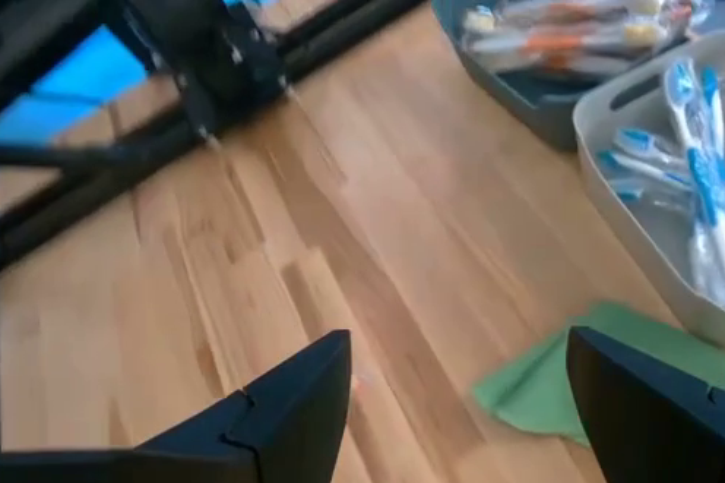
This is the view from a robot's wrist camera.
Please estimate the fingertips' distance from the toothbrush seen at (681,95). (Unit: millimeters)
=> The Euclidean distance from the gripper fingertips to the toothbrush seen at (681,95) is 311 mm.
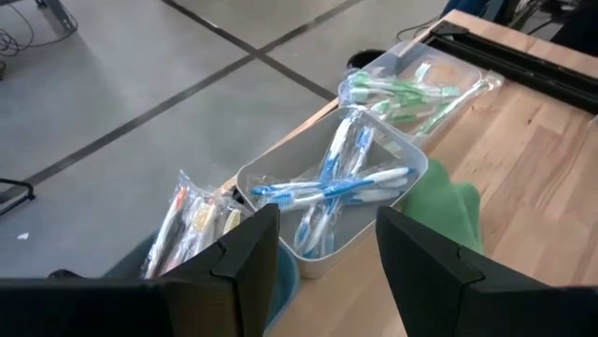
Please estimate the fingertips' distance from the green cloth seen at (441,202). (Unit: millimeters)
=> The Euclidean distance from the gripper fingertips to the green cloth seen at (441,202) is 321 mm.
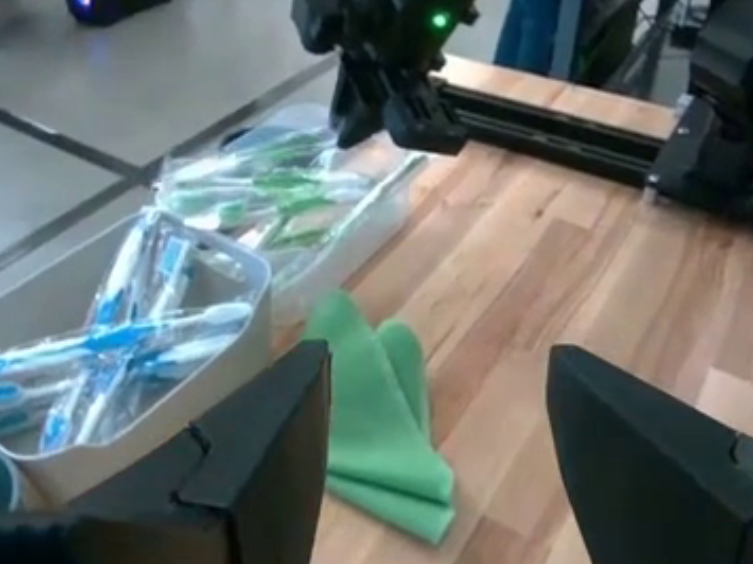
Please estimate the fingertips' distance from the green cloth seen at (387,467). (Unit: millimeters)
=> The Euclidean distance from the gripper fingertips to the green cloth seen at (387,467) is 332 mm.
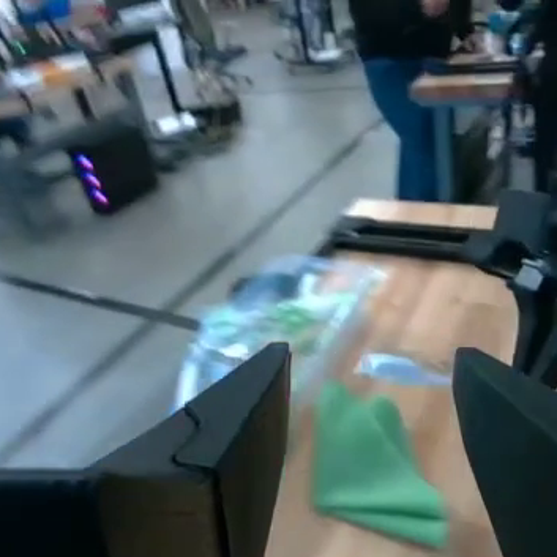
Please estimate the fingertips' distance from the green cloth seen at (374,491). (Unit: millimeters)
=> The Euclidean distance from the gripper fingertips to the green cloth seen at (374,491) is 392 mm.
